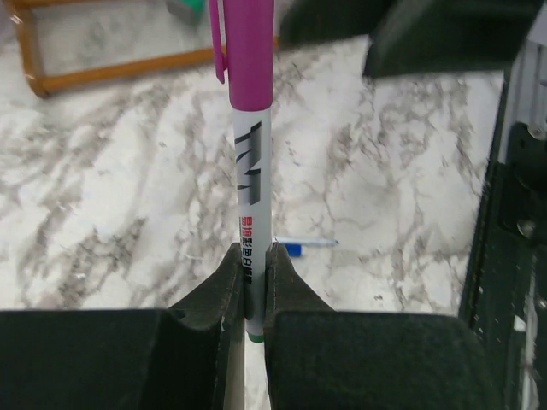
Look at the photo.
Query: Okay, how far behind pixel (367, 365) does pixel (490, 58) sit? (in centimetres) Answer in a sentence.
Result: The depth of pixel (490, 58) exceeds that of pixel (367, 365) by 11.9cm.
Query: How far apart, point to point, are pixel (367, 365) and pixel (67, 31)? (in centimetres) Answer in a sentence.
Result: The straight-line distance between pixel (367, 365) and pixel (67, 31) is 63.2cm.
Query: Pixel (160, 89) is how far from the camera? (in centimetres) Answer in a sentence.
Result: Pixel (160, 89) sits 47.4cm from the camera.
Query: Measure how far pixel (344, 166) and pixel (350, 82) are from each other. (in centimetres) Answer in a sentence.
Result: A string stretched from pixel (344, 166) to pixel (350, 82) would measure 16.0cm.
